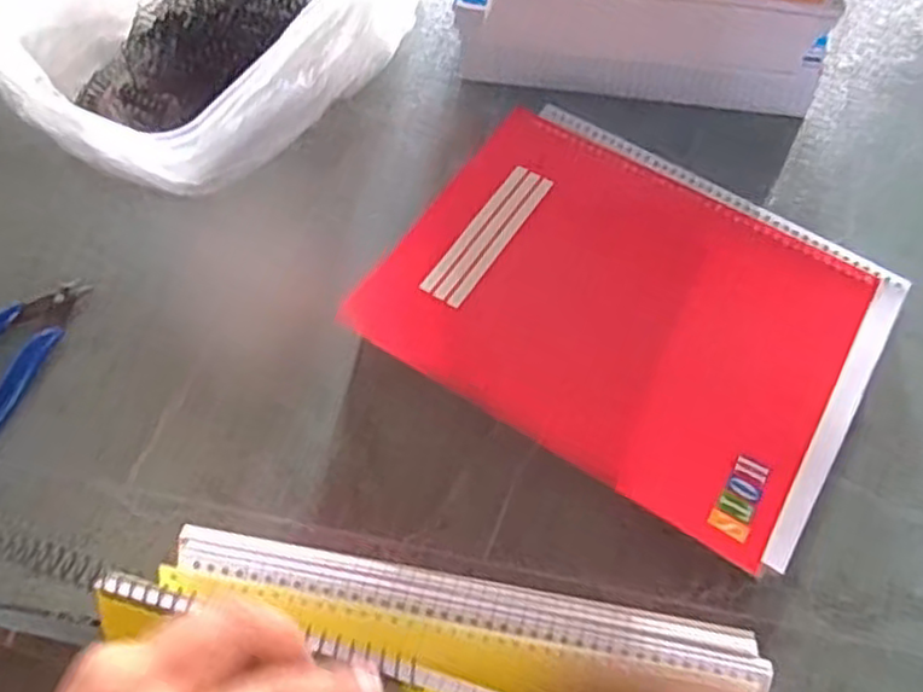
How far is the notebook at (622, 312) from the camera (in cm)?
45.5
